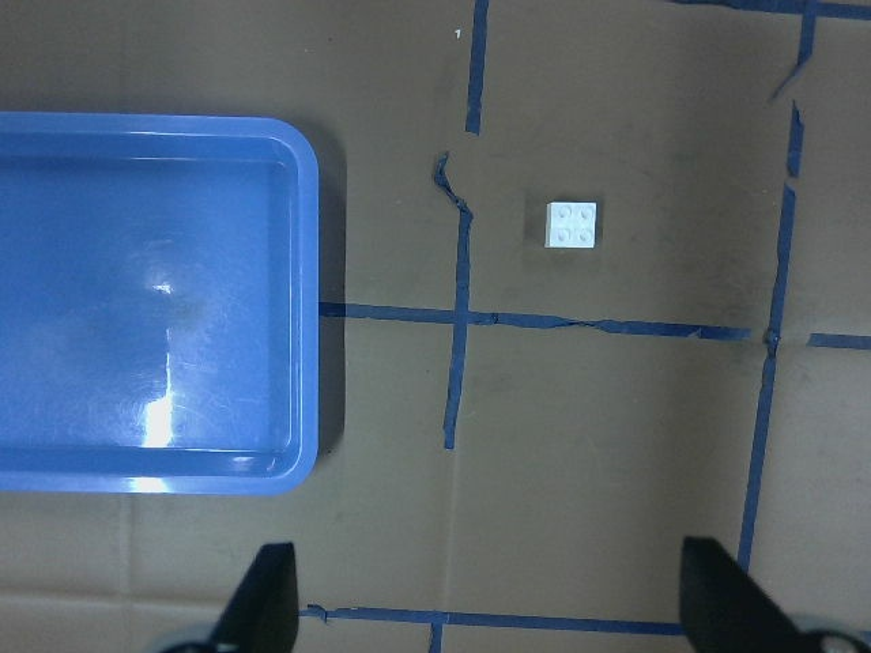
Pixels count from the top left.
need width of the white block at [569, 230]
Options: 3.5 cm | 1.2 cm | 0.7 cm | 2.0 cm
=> 3.5 cm
